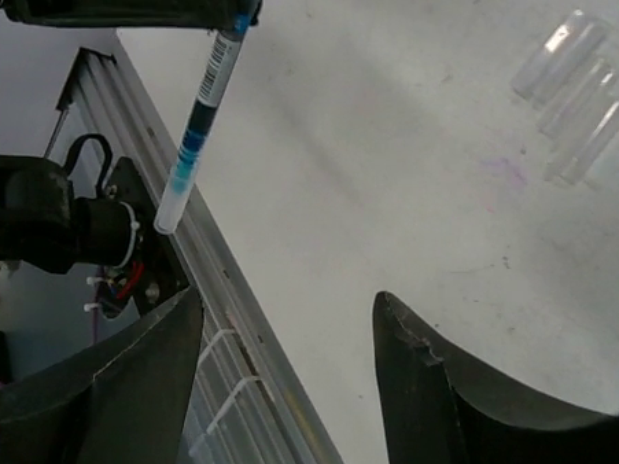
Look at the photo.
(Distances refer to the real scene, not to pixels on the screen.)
Work out how far the point at (485, 407) is from the point at (498, 238). Tell me briefly.
About 214 millimetres apart.

Work out how far the point at (99, 234) is from the point at (50, 402). Tell me briefly.
About 441 millimetres apart.

Work out how far the point at (615, 131) is from the point at (184, 304). Tell me briefly.
About 210 millimetres apart.

For this image, determine the depth of the point at (142, 140). Tell me briefly.
585 millimetres from the camera.

Estimate how far from the lens the point at (99, 234) is. Tell me briefly.
I'd estimate 484 millimetres.

camera distance: the point at (50, 402) less than the point at (615, 131)? True or false?
True

How far does the point at (184, 304) lie from the point of view of this shot? Tell me briefly.
It's roughly 133 millimetres from the lens.

So how far away from us is the point at (498, 238) in this picture? Tell me briefly.
It's about 273 millimetres away.

